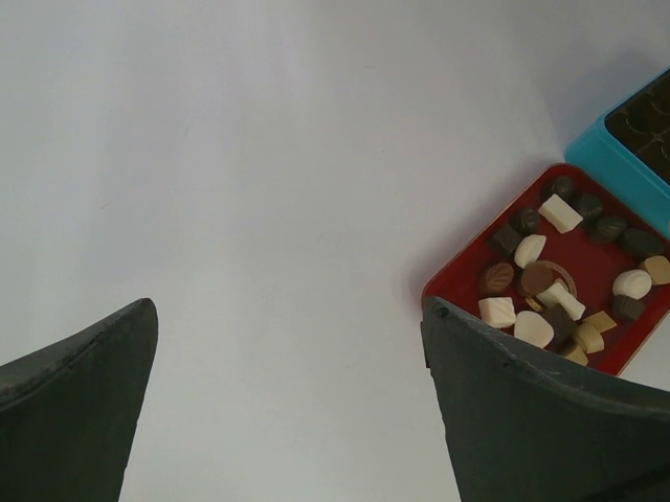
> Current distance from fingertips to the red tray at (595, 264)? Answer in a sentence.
It measures 41.4 centimetres.
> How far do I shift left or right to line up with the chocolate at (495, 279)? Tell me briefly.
Estimate: 18.7 centimetres to the right.
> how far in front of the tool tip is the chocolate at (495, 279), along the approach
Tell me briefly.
About 16.0 centimetres.
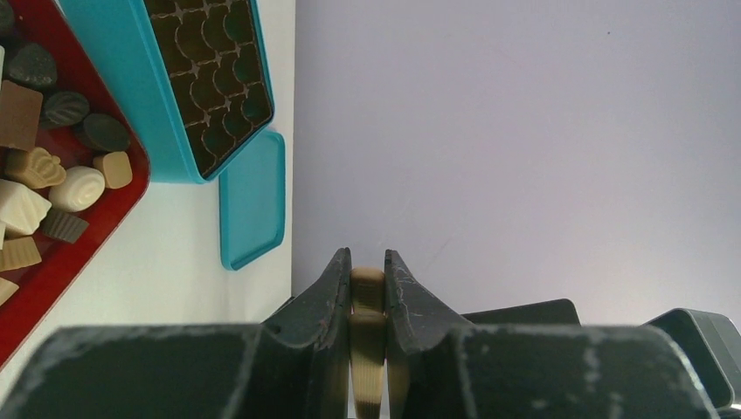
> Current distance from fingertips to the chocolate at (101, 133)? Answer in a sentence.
It measures 23.4 centimetres.
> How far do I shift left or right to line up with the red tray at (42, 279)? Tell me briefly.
Estimate: 20.9 centimetres to the left.
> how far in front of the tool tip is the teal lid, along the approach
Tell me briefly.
About 30.1 centimetres.
